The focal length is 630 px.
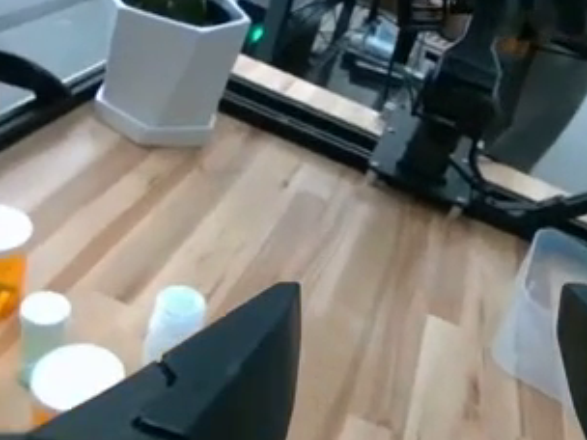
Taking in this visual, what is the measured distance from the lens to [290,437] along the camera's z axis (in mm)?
436

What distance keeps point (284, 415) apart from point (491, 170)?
0.732 meters

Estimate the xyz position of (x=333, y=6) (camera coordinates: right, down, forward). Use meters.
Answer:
(0.176, -0.921, 2.681)

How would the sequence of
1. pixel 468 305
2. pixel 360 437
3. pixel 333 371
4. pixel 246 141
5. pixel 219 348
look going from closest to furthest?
1. pixel 219 348
2. pixel 360 437
3. pixel 333 371
4. pixel 468 305
5. pixel 246 141

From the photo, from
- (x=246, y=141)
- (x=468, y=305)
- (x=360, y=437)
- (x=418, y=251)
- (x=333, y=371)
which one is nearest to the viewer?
(x=360, y=437)

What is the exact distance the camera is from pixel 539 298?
0.634 meters

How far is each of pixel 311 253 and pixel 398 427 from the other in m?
0.197

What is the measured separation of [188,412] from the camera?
6.4 centimetres

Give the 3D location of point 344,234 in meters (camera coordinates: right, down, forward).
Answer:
(0.054, 0.015, 0.646)

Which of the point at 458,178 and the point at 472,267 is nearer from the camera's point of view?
the point at 472,267

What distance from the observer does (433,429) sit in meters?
0.468

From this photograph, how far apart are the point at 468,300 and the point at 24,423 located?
39.5 cm

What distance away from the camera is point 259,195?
2.167 feet

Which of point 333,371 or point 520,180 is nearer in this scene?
point 333,371

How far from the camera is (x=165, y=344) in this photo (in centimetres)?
42.9

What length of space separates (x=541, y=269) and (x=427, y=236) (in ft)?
0.423

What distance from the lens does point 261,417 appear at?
83 millimetres

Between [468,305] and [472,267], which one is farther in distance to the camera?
[472,267]

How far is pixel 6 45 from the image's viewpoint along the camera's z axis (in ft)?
8.639

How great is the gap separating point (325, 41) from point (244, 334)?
2.875 metres

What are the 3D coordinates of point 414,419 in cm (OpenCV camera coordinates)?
(9.3, 15.3, 47.3)

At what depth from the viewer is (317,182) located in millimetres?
713

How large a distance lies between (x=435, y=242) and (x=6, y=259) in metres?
0.420
